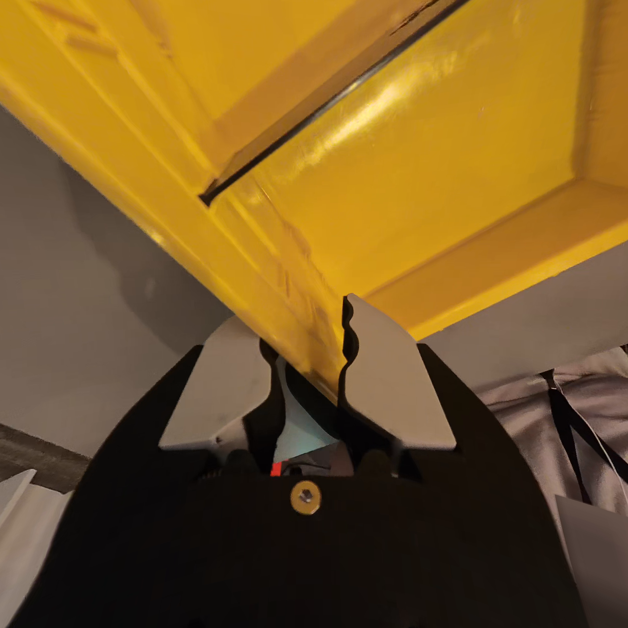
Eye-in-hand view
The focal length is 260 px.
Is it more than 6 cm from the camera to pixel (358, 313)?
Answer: yes
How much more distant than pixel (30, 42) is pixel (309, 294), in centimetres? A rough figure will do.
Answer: 9
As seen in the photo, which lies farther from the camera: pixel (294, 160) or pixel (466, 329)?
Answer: pixel (466, 329)
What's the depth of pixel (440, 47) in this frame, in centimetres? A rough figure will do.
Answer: 13
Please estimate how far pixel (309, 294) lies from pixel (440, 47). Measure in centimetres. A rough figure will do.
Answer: 14
